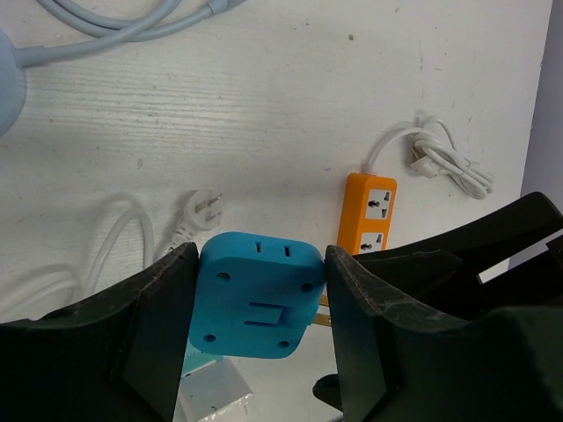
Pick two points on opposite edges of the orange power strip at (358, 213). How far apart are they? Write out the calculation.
Real span: about 5.8 cm
Endpoints: (342, 210), (390, 219)
Span in the image = sqrt((390 - 342)^2 + (219 - 210)^2) = 49 px
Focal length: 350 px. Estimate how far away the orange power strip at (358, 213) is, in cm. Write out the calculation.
Distance from the camera = focal length * real span / span in the image = 350 * 5.8 / 49 = 41.4 cm
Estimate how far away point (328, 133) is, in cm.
37.4
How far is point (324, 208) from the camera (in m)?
0.392
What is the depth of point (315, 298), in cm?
15.0
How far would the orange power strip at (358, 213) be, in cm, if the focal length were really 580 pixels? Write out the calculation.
Distance from the camera = focal length * real span / span in the image = 580 * 5.8 / 49 = 68.7 cm
